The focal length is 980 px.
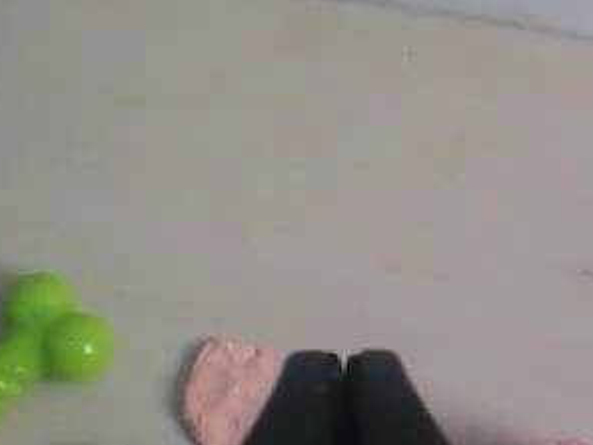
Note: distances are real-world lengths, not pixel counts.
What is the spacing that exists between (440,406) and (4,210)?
9.33 inches

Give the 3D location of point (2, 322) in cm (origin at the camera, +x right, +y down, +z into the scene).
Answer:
(-13.9, 4.7, 47.8)

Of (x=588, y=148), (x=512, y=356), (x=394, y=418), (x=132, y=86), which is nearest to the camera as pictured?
(x=394, y=418)

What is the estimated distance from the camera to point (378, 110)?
516mm

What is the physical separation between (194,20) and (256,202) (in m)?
0.124

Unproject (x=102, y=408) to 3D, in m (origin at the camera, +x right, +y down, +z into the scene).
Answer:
(-0.087, 0.083, 0.455)

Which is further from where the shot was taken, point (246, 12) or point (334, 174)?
point (246, 12)

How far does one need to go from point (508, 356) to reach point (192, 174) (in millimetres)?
181

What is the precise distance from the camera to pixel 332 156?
50.6 centimetres

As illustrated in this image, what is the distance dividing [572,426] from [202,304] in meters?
0.177

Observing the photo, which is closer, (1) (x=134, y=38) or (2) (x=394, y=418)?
(2) (x=394, y=418)

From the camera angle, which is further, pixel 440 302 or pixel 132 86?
pixel 132 86

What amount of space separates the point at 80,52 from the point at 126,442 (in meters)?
0.221

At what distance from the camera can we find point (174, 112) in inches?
20.68

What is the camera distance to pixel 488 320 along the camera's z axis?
459 millimetres

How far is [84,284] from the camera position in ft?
1.586

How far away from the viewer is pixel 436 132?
50.8cm

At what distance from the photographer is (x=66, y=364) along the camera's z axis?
17.39 inches

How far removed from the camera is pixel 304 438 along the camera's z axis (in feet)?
0.311

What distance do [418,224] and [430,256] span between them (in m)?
0.018

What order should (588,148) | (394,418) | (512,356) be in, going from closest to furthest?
(394,418)
(512,356)
(588,148)

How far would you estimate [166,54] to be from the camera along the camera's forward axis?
1.783 ft

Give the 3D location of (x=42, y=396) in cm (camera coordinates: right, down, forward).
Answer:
(-11.5, 7.8, 46.0)
